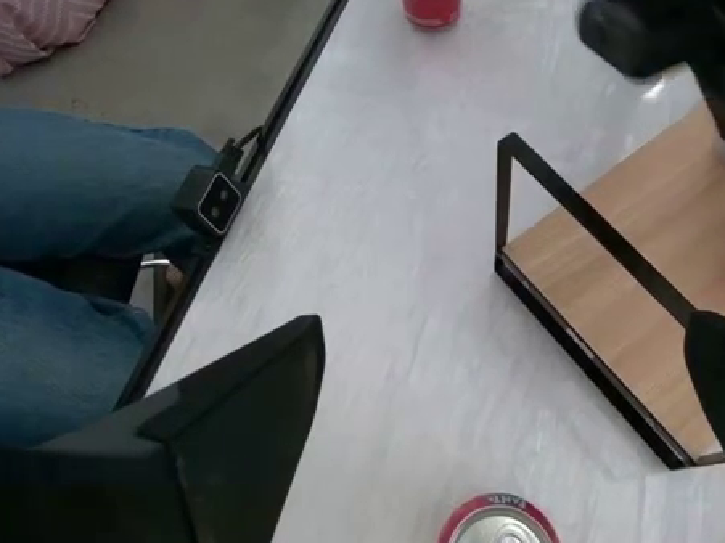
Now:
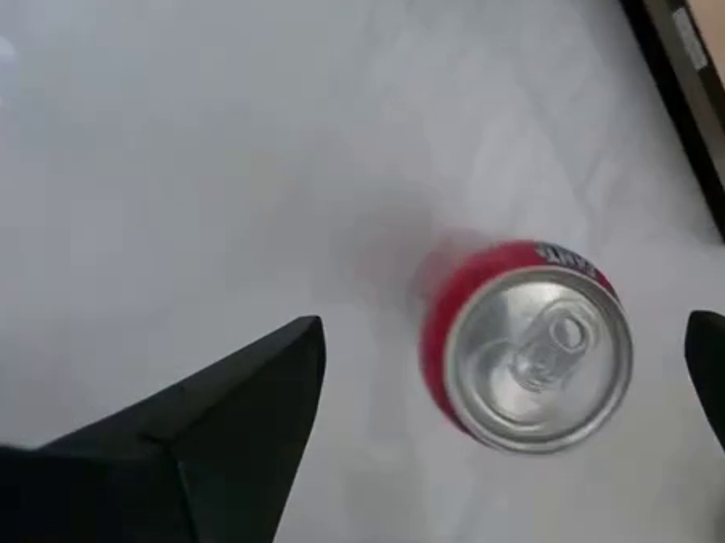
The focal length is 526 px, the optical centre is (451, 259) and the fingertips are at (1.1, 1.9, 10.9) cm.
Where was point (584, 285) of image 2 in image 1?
[516, 513]
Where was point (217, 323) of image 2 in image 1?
out of view
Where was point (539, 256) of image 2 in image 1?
[489, 501]
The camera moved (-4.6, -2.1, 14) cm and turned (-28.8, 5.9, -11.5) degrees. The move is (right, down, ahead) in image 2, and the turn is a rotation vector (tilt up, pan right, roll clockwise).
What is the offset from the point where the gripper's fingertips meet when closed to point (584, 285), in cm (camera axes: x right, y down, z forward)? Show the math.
In image 1: (516, 513)
Lens distortion: small
Corrected for the turn = (516, 513) rotated by (28.8, -5.9, 11.5) degrees = (436, 234)
Parallax in x = 436 - 584 = -148 px
Pixels from centre = 436 - 451 = -15 px
Depth = (focal length * move right - pixels from centre * move ahead) / parallax = (526 * (-4.6) - (-15) * 14) / (-148) = (-2419.6 - (-210)) / (-148) = -2209.6 / (-148) = 14.9 cm
Right of the camera = (x - centre x) * depth / focal length = (584 - 451) * 14.9 / 526 = 3.8 cm
Down from the camera = (y - centre y) * depth / focal length = (285 - 259) * 14.9 / 526 = 0.7 cm
Offset = (right, down, depth) - fingertips = (3.8, 0.7, 14.9) - (1.1, 1.9, 10.9) = (2.7, -1.2, 4.0) cm
Between the fingers? no
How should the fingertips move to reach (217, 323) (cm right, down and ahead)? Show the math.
In image 1: out of view, so can't triangulate
Depth by eye ~ 25.3 cm
Right of the camera = (x - centre x) * depth / focal length = (217 - 451) * 25.3 / 526 = -11.3 cm
Down from the camera = (y - centre y) * depth / focal length = (323 - 259) * 25.3 / 526 = 3.1 cm
Offset = (right, down, depth) - fingertips = (-11.3, 3.1, 25.3) - (1.1, 1.9, 10.9) = (-12.4, 1.2, 14.4) cm
Between the fingers? no
